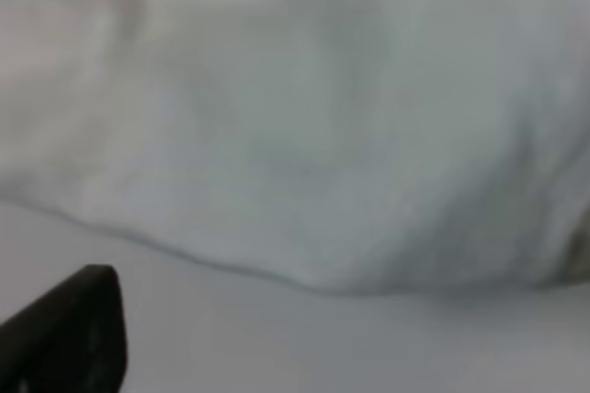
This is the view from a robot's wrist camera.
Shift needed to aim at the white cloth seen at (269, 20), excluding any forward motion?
The planar move that aligns the end effector with the white cloth seen at (269, 20) is 25mm left and 39mm up.
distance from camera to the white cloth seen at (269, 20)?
The white cloth seen at (269, 20) sits 165mm from the camera.
